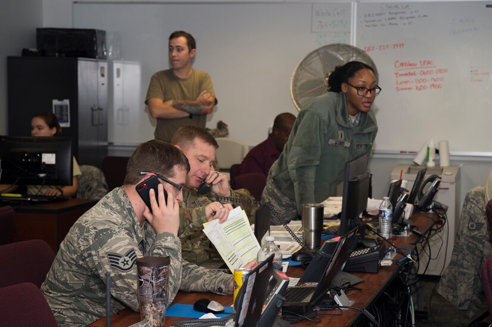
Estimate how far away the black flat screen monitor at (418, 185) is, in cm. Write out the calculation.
Edge pixels: (424, 168), (410, 203)
Physical span ≈ 25.3 cm
Span in the image = sqrt((424 - 410)^2 + (203 - 168)^2) = 38 px
Focal length ≈ 630 px
Distance from the camera = focal length * physical span / span in the image = 630 * 25.3 / 38 = 419.4 cm
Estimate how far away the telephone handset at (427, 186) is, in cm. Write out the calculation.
Edge pixels: (417, 198), (439, 176)
Physical span ≈ 22.2 cm
Span in the image = sqrt((439 - 417)^2 + (198 - 176)^2) = 31 px
Distance from the camera = focal length * physical span / span in the image = 630 * 22.2 / 31 = 451.2 cm
